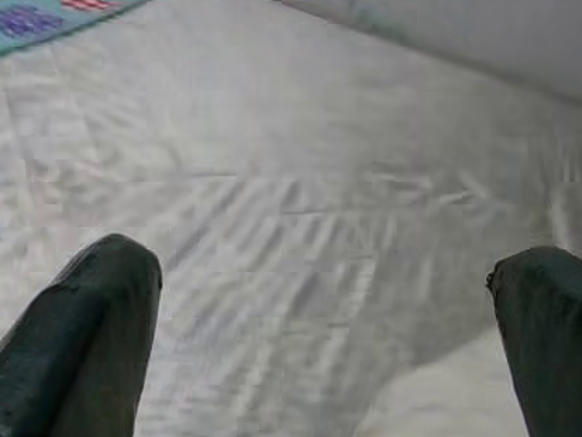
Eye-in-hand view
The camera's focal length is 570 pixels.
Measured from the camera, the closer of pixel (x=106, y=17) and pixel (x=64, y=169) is pixel (x=64, y=169).
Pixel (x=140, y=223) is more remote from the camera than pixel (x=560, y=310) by 61.3 centimeters.
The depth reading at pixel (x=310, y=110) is 104.4 centimeters.
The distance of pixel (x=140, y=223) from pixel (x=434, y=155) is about 55.3 centimeters.
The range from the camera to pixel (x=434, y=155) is 101.2 centimeters.
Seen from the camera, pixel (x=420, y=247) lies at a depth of 78.5 centimeters.
